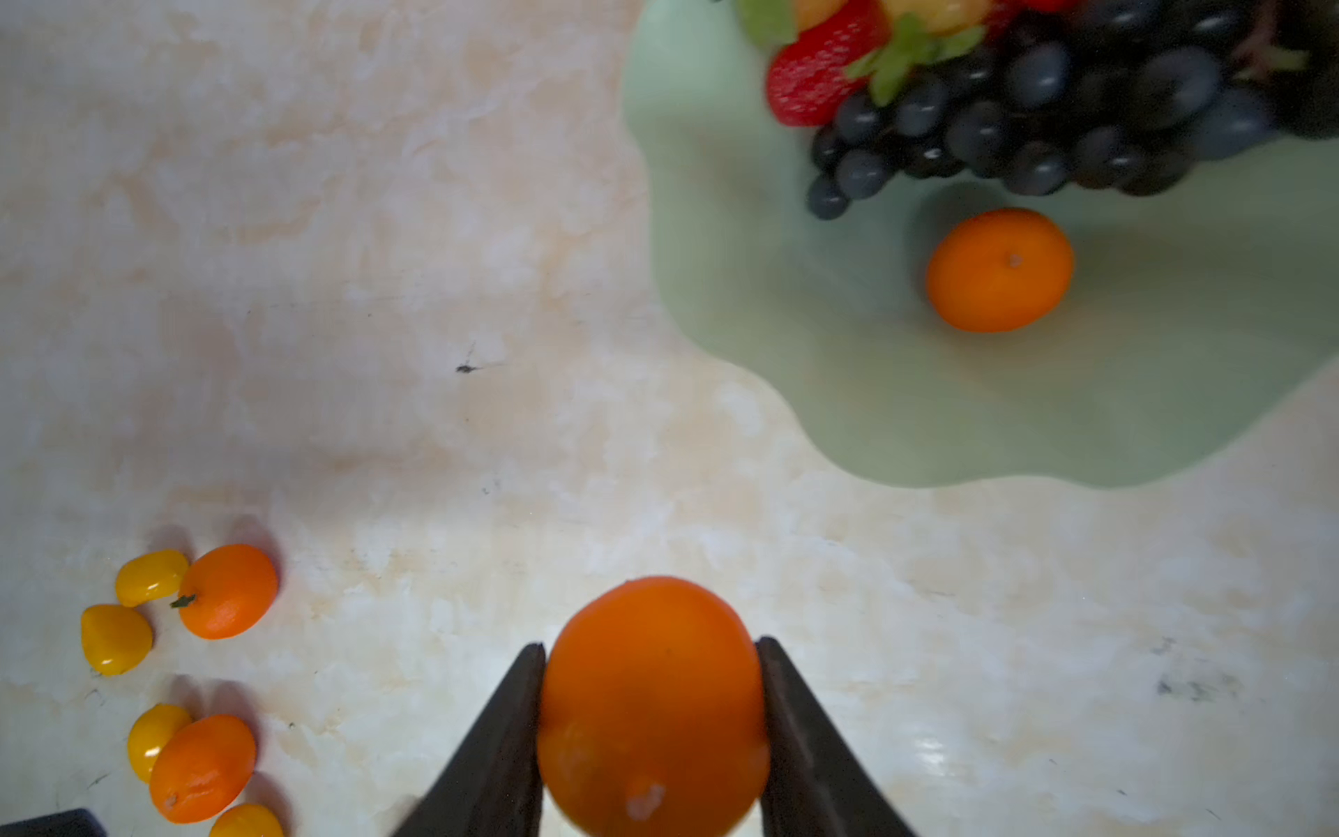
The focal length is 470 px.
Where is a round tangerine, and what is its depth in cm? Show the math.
Pixel: (1001, 266)
Edge pixels: (978, 215), (1021, 326)
Span in the image = sqrt((1021 - 978)^2 + (326 - 215)^2) = 119 px
Physical span ≈ 4.0 cm
Depth = focal length * physical span / span in the image = 470 * 4.0 / 119 = 15.8 cm
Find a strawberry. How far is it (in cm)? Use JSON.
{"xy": [811, 85], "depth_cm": 18.0}
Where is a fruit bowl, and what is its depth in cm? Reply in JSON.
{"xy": [1192, 323], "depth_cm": 13.8}
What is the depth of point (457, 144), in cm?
24.5
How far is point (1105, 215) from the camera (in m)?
0.172
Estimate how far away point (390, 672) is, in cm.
24.4
